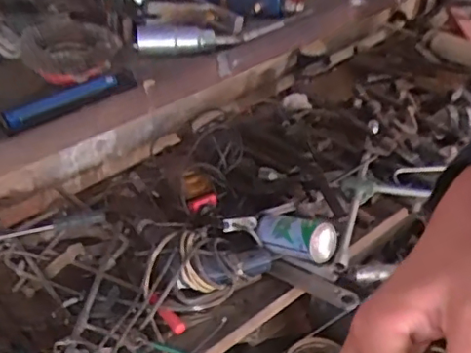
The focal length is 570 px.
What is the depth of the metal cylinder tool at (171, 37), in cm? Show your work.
Opposite edges: (135, 39), (216, 39)
Physical size across the view ≈ 8.0 cm
Apparent size = 216 - 135 = 81 px
Depth = focal length * physical size / apparent size = 570 * 8.0 / 81 = 56.3 cm
